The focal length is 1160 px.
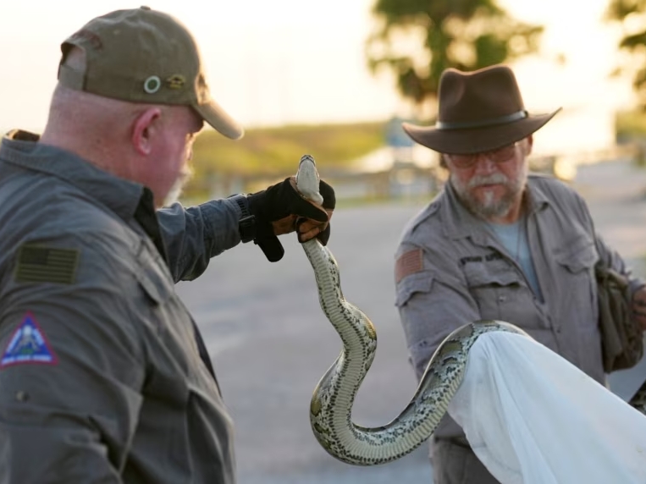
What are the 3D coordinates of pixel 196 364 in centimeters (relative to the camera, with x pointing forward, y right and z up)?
(291, -32, -31)

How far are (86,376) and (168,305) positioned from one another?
34 cm

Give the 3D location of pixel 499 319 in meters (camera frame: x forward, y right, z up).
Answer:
(4.51, 0.69, -0.30)

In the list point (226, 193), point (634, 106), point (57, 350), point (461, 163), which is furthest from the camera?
point (226, 193)

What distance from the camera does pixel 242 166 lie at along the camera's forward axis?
75.6 metres

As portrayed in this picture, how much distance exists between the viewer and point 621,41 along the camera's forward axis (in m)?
22.9

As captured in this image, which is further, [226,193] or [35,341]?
[226,193]

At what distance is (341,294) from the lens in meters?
3.97

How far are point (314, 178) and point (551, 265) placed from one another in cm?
133

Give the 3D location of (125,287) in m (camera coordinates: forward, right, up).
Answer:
(2.71, -0.46, -0.11)

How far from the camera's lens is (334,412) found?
3939 mm

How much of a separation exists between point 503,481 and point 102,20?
6.50ft

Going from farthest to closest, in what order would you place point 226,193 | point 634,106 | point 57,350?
point 226,193, point 634,106, point 57,350

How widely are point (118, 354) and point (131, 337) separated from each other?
0.05 meters

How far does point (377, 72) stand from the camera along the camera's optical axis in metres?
48.3

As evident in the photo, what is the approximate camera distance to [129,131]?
9.65ft

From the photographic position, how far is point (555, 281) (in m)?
4.65

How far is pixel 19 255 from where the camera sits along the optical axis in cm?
266

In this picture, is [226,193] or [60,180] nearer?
[60,180]

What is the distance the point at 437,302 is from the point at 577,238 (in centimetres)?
78

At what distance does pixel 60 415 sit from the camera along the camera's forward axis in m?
2.52

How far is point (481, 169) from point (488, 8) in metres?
42.5
